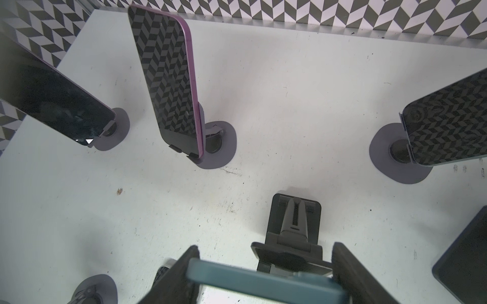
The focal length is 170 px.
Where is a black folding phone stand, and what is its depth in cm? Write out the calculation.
Position in the image: (440, 133)
Endpoints: (421, 98), (450, 162)
Span in pixels = sqrt((450 - 421)^2 + (162 - 98)^2) = 70 px
Actual span ≈ 6.9 cm
Distance = focal length * actual span / span in pixels = 170 * 6.9 / 70 = 16.8 cm
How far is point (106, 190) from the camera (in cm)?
30.3
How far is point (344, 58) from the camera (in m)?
0.301
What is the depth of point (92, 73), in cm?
38.9
